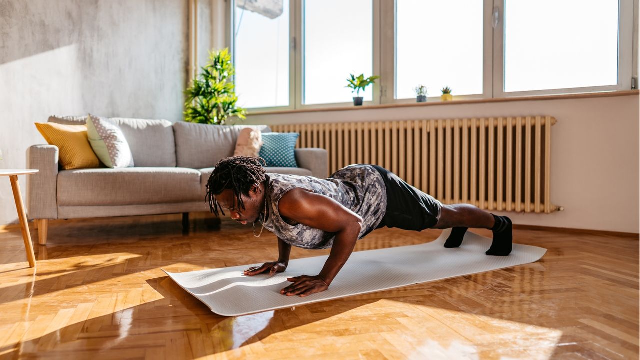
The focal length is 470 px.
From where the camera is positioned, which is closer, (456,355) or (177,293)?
(456,355)

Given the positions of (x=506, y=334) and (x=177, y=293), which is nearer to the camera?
(x=506, y=334)

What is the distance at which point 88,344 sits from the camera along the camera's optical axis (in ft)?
4.39

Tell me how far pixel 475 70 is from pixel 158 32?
10.2 feet

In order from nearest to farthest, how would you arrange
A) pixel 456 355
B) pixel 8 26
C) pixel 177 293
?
pixel 456 355 → pixel 177 293 → pixel 8 26

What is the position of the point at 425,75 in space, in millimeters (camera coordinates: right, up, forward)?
(957, 944, 4270)

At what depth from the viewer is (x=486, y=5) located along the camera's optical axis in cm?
389

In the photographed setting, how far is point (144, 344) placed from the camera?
133 cm

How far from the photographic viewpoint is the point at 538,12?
3.74 meters

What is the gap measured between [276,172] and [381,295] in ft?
5.81

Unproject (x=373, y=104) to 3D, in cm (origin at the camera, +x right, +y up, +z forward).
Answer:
(51, 72, 449)

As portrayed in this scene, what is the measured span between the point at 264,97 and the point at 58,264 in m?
3.17

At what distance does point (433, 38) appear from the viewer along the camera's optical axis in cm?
422

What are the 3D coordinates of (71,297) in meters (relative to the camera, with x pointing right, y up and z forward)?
(-0.95, -0.45, 1.79)

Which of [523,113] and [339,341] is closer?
[339,341]

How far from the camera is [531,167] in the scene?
12.0 feet

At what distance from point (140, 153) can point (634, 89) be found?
363cm

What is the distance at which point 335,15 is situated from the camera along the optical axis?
472 centimetres

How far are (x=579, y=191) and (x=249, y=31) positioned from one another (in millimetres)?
3647

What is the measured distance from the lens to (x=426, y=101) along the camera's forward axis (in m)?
4.18

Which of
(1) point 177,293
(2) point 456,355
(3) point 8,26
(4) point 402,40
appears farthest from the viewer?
(4) point 402,40

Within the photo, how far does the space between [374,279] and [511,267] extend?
2.45 feet

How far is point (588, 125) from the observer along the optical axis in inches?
136
